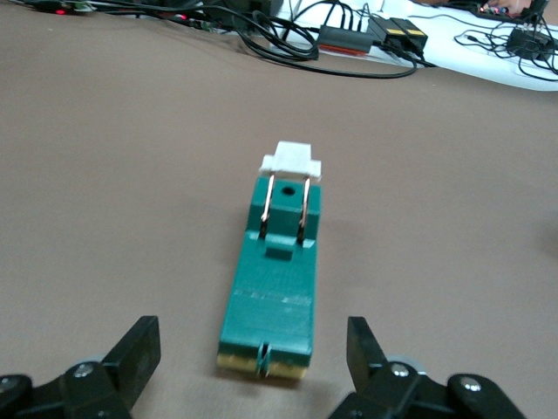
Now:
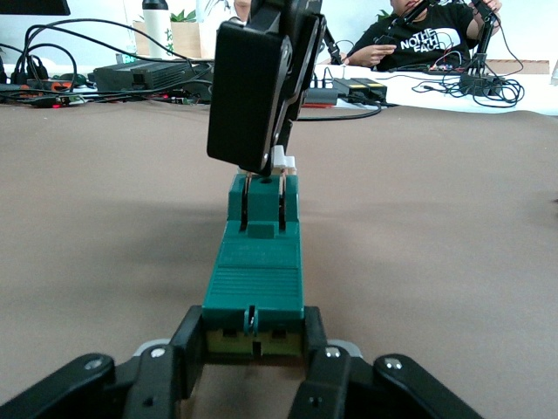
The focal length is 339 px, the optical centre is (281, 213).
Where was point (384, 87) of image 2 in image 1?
[425, 37]
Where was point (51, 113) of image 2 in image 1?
[56, 22]
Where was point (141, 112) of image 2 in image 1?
[156, 35]
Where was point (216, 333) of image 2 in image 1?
[229, 356]
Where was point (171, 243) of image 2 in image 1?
[187, 229]
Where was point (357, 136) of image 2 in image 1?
[385, 105]
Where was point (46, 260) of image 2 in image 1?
[65, 236]
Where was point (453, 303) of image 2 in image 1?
[448, 338]
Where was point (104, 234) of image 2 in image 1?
[120, 208]
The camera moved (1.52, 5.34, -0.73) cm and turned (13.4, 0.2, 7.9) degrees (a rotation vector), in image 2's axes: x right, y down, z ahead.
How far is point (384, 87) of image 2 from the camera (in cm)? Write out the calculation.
In image 1: (425, 37)
Lens distortion: small
Corrected for the turn = (425, 37) rotated by (-13.4, -0.2, -7.9) degrees = (393, 112)
Parallax in y = 112 - 87 = 25 px
Pixels from centre = 112 - 213 = -101 px
Depth = (focal length × move down - pixels from centre × move ahead) / parallax = (339 × 5.34 - (-101) × (-0.73)) / 25 = (1810.26 - 73.73) / 25 = 1736.53 / 25 = 69.5 cm
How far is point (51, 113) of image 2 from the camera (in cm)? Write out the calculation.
In image 1: (56, 22)
Lens distortion: small
Corrected for the turn = (56, 22) rotated by (-13.4, -0.2, -7.9) degrees = (56, 144)
Parallax in y = 144 - 113 = 31 px
Pixels from centre = 144 - 213 = -69 px
Depth = (focal length × move down - pixels from centre × move ahead) / parallax = (339 × 5.34 - (-69) × (-0.73)) / 31 = (1810.26 - 50.37) / 31 = 1759.89 / 31 = 56.8 cm
